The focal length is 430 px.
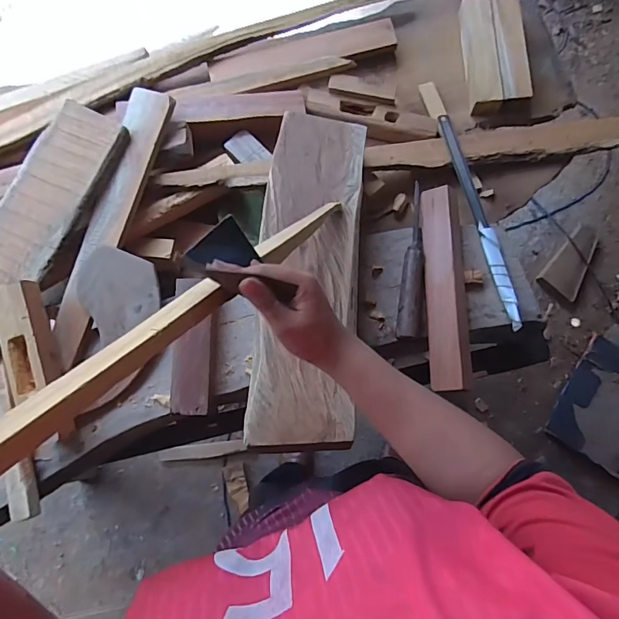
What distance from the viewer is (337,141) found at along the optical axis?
0.620 meters

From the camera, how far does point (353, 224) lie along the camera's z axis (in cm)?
57.9

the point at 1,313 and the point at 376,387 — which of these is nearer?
the point at 376,387

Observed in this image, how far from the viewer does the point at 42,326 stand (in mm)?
572

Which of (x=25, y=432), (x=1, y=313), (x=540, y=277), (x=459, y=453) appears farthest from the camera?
(x=540, y=277)

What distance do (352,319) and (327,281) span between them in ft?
0.193

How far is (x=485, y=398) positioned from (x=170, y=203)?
1085 mm

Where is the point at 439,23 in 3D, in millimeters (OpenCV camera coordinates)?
(231, -500, 774)

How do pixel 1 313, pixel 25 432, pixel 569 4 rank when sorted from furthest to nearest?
pixel 569 4 → pixel 1 313 → pixel 25 432

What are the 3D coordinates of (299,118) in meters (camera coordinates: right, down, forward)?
(-0.013, -0.272, 0.634)

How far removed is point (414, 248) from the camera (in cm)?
60.9

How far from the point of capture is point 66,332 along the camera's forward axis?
1.963 ft

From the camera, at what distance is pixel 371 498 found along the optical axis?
27.4 centimetres

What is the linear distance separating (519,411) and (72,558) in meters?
1.400

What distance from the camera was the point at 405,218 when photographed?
704mm

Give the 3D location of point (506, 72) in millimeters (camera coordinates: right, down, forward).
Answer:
(325, -388, 716)

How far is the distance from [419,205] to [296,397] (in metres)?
0.337

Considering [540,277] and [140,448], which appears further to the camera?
[540,277]

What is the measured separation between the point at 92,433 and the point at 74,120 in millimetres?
448

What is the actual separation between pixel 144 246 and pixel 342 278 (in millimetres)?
307

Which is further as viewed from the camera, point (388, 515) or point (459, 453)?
point (459, 453)

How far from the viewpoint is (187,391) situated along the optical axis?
1.862ft

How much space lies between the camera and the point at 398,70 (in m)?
0.762
